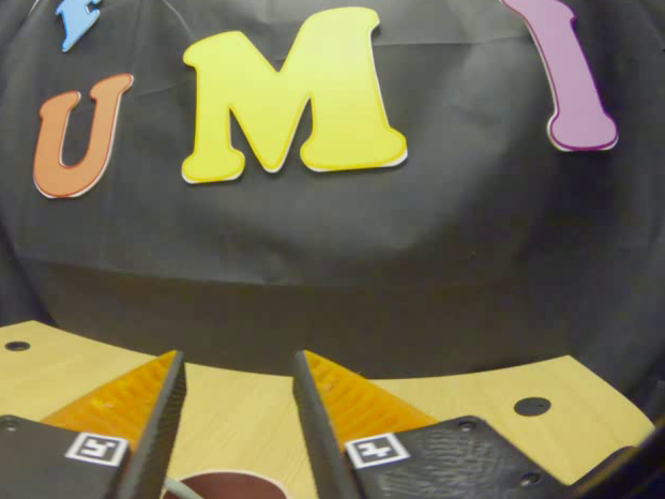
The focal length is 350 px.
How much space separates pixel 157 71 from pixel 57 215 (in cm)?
40.2

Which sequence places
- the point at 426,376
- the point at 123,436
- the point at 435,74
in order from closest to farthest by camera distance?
1. the point at 123,436
2. the point at 435,74
3. the point at 426,376

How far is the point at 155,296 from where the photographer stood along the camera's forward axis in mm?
505

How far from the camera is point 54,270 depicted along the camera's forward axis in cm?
53.0

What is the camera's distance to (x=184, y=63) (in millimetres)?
486

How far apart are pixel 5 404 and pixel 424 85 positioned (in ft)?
2.501

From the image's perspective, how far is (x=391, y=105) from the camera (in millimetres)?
436

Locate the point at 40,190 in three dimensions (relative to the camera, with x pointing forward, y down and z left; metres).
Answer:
(0.541, -0.134, 0.635)

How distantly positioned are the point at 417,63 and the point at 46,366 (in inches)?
31.14

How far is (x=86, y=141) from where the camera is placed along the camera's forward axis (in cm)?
52.4

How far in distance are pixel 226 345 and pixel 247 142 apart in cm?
36.5

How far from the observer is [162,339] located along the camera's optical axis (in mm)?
519

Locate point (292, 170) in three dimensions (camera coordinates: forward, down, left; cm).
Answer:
(47.1, -12.6, 5.4)

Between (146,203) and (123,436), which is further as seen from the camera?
(146,203)

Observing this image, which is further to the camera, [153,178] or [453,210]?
[153,178]

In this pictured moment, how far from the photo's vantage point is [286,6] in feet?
1.458

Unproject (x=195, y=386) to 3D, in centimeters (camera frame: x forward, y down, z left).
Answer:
(45.2, 24.2, 19.0)

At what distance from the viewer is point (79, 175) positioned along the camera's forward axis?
0.524 metres

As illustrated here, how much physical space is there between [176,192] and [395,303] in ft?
1.274

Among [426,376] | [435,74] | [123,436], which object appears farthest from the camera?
[426,376]

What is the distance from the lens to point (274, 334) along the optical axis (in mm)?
506

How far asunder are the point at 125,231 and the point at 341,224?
0.364 metres

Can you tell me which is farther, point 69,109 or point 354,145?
point 69,109
